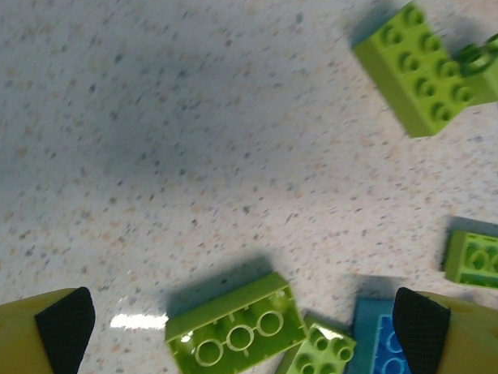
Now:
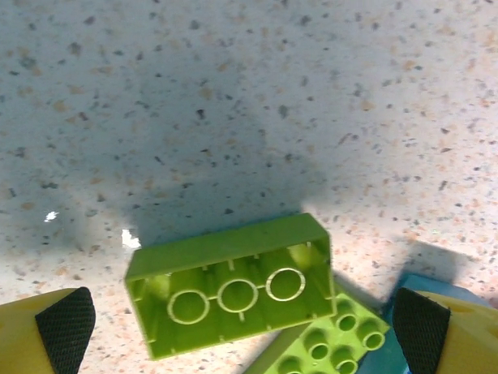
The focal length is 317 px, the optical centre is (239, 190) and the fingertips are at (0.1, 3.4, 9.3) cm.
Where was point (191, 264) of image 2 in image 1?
[206, 321]
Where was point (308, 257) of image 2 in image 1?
[283, 301]
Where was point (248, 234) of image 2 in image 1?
[239, 293]
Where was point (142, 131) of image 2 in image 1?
[159, 241]
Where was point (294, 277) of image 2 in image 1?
[275, 317]
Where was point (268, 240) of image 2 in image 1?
[253, 295]
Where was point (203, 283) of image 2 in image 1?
[215, 334]
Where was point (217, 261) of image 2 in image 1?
[222, 316]
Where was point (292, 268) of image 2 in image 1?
[272, 311]
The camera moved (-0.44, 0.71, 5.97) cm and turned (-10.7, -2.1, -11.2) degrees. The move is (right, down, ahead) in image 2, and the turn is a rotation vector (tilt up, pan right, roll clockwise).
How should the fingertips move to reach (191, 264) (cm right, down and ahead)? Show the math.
Same point in image 1: (206, 321)
Lens distortion: small
Without the rotation = (206, 321) rotated by (10.7, 2.1, 11.2) degrees = (201, 249)
Shift in y = 249 - 264 = -15 px
Pixels from centre = 249 - 190 = 59 px
Depth = (focal length · move down - pixels from centre · move ahead) / shift = (317 · 0.71 - 59 · 5.97) / (-15) = (225.07 - 352.23) / (-15) = -127.16 / (-15) = 8.5 cm
Right of the camera = (x - centre x) · depth / focal length = (191 - 239) · 8.5 / 317 = -1.3 cm
Down from the camera = (y - centre y) · depth / focal length = (264 - 190) · 8.5 / 317 = 2.0 cm
Offset = (right, down, depth) - fingertips = (-1.3, 2.0, 8.5) - (0.1, 3.4, 9.3) = (-1.4, -1.4, -0.8) cm
Would the fingertips close on that exact spot? maybe
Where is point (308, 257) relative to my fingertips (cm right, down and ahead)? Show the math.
Same point in image 1: (283, 301)
Lens distortion: small
Without the rotation = (283, 301) rotated by (10.7, 2.1, 11.2) degrees = (277, 246)
Shift in x = 277 - 308 = -31 px
Pixels from centre = 277 - 239 = 38 px
Depth = (focal length · move right - pixels from centre · move ahead) / shift = (317 · (-0.44) - 38 · 5.97) / (-31) = (-139.48 - 226.86) / (-31) = -366.34 / (-31) = 11.8 cm
Right of the camera = (x - centre x) · depth / focal length = (308 - 239) · 11.8 / 317 = 2.6 cm
Down from the camera = (y - centre y) · depth / focal length = (257 - 190) · 11.8 / 317 = 2.5 cm
Offset = (right, down, depth) - fingertips = (2.6, 2.5, 11.8) - (0.1, 3.4, 9.3) = (2.5, -0.9, 2.5) cm
Would the fingertips close on that exact spot? no
